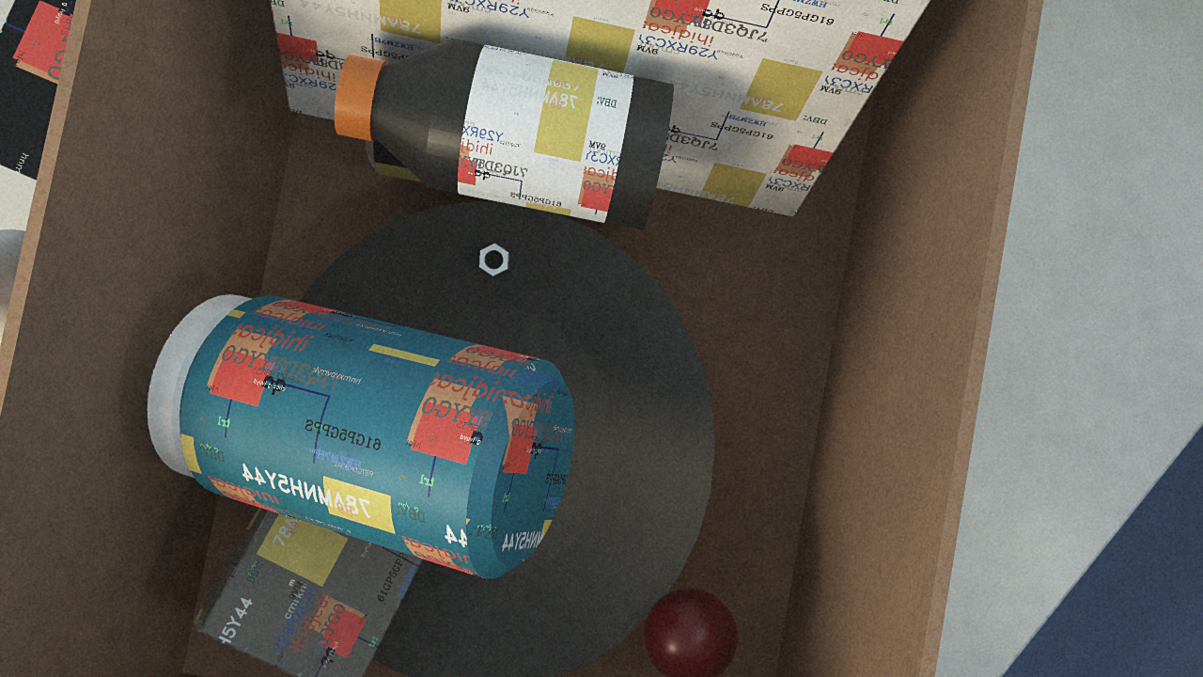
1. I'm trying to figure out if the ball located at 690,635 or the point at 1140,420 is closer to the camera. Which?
the ball located at 690,635
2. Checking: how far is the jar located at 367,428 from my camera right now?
~0.365 meters
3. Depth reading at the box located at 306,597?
~0.449 meters
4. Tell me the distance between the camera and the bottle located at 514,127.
~0.382 meters
